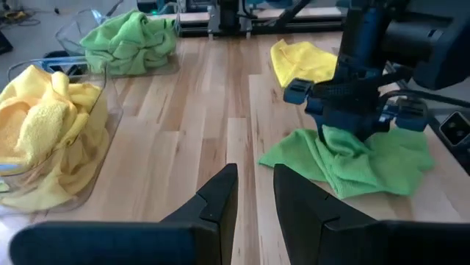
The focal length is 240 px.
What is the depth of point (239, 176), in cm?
36.9
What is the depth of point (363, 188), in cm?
32.0
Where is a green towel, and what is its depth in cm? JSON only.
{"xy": [379, 165], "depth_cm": 33.9}
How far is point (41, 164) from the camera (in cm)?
27.6
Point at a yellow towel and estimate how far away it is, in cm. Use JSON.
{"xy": [302, 62], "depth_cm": 54.4}
